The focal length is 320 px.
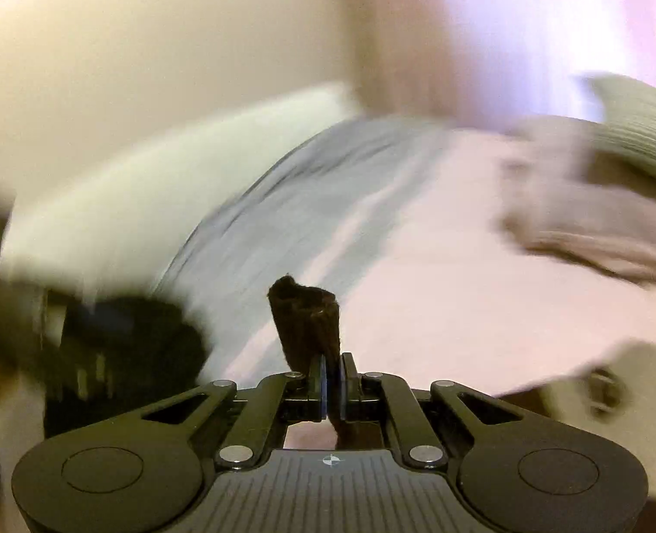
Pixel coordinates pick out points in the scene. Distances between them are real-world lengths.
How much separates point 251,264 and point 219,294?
0.069 meters

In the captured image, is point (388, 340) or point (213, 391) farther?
point (388, 340)

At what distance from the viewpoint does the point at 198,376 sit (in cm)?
32.8

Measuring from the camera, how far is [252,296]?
1.403 ft

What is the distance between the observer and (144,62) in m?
0.529

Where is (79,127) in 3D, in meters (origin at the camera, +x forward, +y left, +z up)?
(0.456, 0.492, 0.285)

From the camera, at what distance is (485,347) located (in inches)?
11.81

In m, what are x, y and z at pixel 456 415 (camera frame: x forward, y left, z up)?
(0.067, -0.031, -0.035)

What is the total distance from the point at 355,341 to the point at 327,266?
0.142m

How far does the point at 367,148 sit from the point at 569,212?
1.740 feet

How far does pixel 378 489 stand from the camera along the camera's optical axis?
0.151 feet

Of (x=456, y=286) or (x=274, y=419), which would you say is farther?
(x=456, y=286)

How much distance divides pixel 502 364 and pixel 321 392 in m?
0.266

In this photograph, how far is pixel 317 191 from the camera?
2.093ft

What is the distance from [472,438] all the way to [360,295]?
340 millimetres

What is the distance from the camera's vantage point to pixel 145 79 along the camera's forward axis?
0.545m

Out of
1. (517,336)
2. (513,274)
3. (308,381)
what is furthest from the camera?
(513,274)

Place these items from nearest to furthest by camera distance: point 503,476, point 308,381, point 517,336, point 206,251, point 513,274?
point 503,476
point 308,381
point 517,336
point 513,274
point 206,251

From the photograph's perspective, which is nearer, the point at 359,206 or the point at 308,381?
the point at 308,381

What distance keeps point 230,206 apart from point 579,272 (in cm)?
62.0

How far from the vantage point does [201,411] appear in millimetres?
68

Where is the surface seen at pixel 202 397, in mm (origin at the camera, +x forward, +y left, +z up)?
(78, 34, -35)

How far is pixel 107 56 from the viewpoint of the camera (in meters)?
0.452
